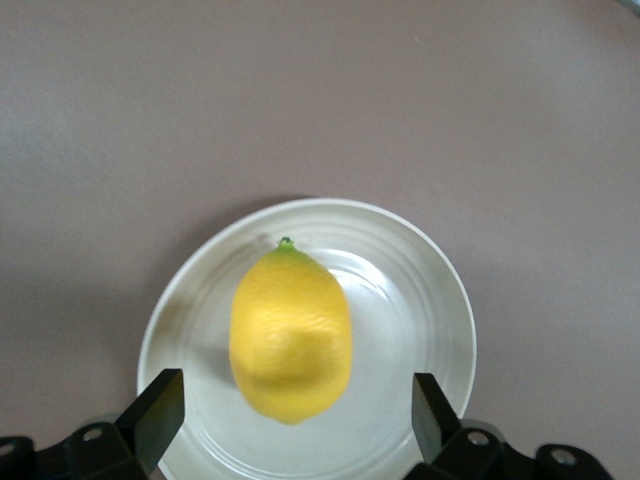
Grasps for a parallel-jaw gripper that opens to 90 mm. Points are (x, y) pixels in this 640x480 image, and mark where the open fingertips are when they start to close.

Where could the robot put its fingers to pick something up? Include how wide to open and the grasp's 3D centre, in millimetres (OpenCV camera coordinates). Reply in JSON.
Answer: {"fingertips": [[204, 332], [355, 326]], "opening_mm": 74, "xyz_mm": [-19, 42, 189]}

